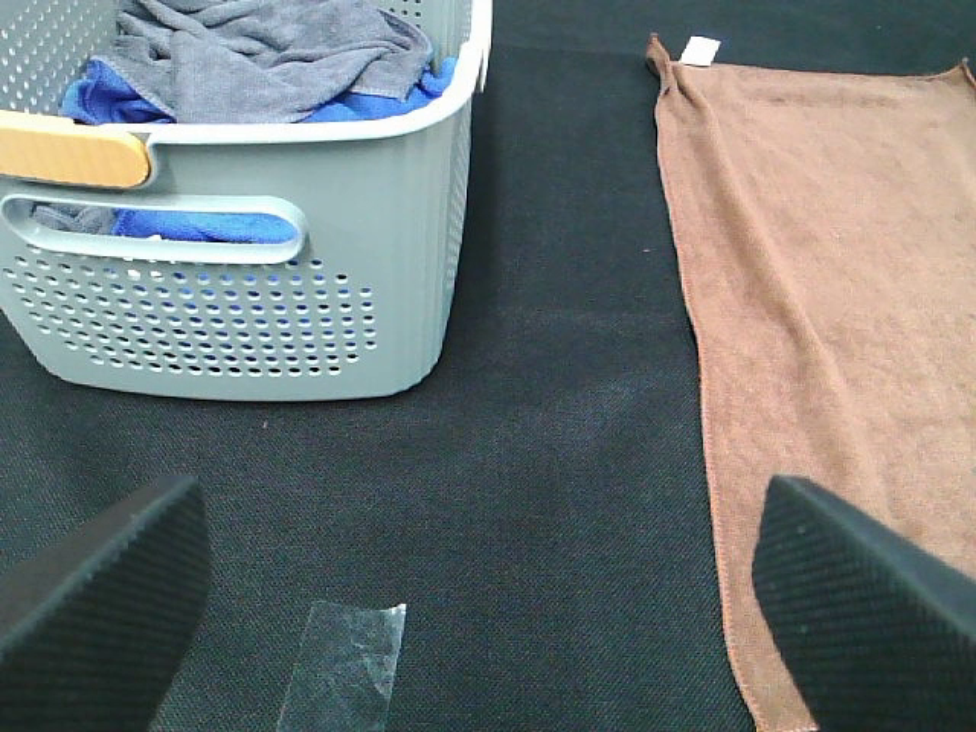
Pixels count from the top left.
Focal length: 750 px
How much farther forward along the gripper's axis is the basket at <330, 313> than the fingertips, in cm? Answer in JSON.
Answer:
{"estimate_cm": 24.3}
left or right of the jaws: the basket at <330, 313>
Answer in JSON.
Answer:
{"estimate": "left"}
